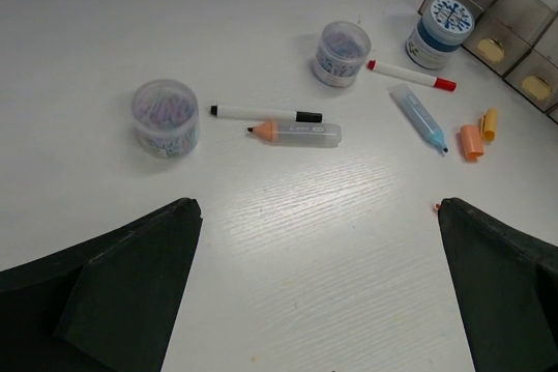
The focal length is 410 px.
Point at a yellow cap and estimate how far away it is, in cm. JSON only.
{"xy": [489, 121], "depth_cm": 51.2}
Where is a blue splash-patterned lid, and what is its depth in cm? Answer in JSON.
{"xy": [447, 20], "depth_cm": 49.8}
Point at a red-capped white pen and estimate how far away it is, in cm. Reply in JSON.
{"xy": [408, 75], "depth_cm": 52.2}
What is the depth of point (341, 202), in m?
0.429
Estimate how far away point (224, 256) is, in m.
0.374
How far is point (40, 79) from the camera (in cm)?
39.9
